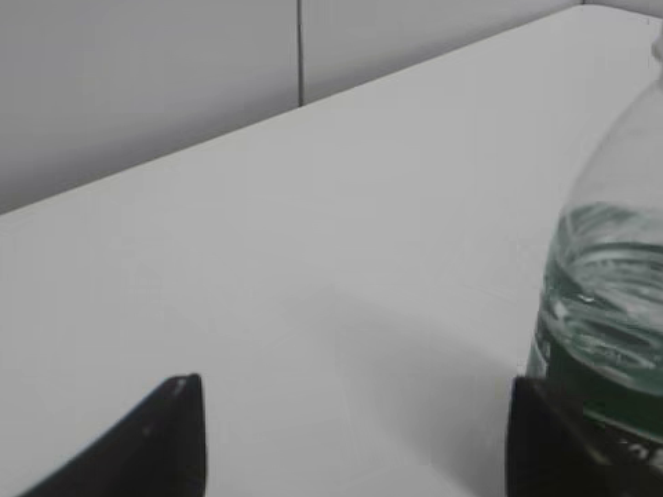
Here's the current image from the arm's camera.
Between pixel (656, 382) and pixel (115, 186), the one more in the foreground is pixel (656, 382).
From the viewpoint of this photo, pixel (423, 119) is 47 cm away.
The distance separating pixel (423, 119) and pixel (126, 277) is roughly 24 cm.
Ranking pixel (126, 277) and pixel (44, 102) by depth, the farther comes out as pixel (44, 102).
